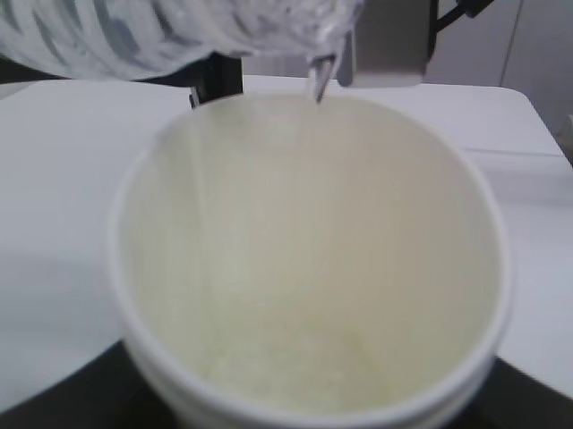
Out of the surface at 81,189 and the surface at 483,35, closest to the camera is the surface at 81,189.
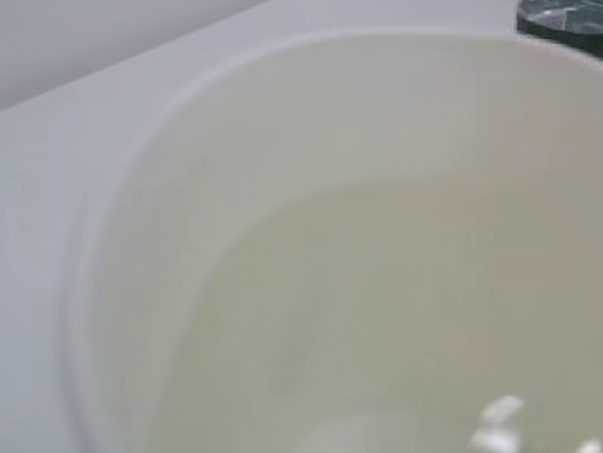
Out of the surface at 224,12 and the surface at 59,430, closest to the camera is the surface at 59,430.
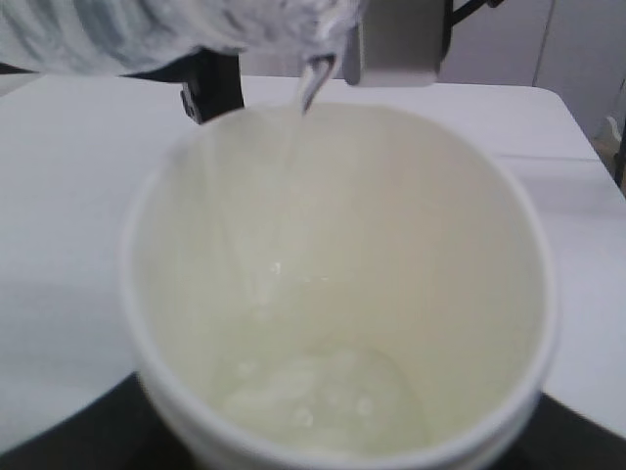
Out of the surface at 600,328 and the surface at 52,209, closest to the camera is the surface at 600,328.
